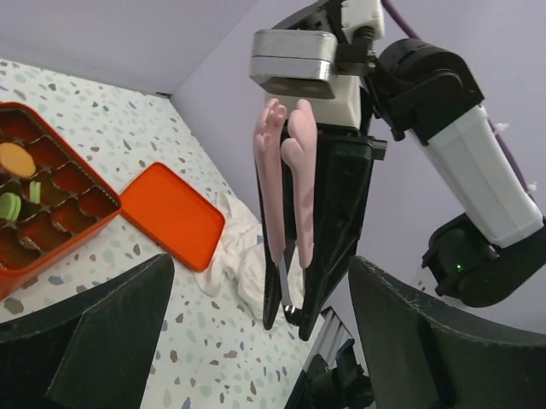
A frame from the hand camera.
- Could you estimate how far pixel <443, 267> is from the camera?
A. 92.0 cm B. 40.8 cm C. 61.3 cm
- B
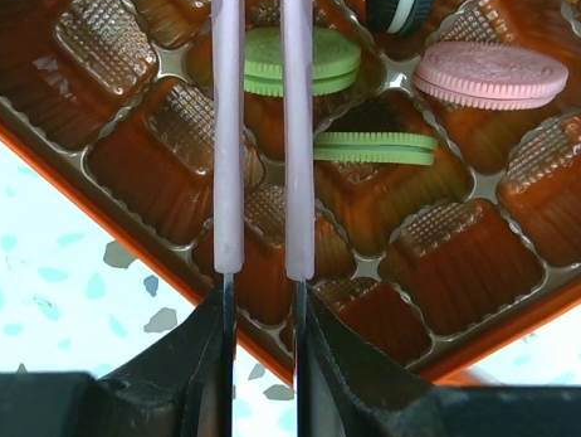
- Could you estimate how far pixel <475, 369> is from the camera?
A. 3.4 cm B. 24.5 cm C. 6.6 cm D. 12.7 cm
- B
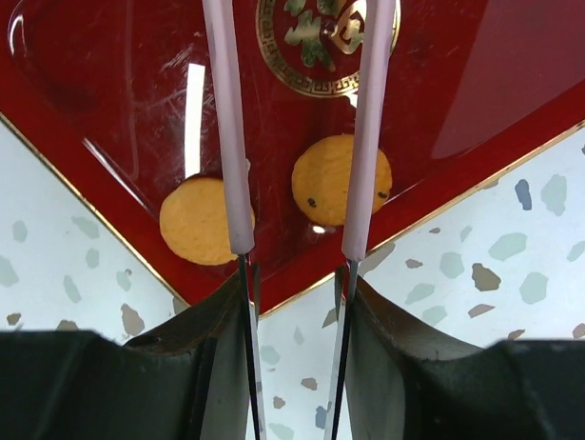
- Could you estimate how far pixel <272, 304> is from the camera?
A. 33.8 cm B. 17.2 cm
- B
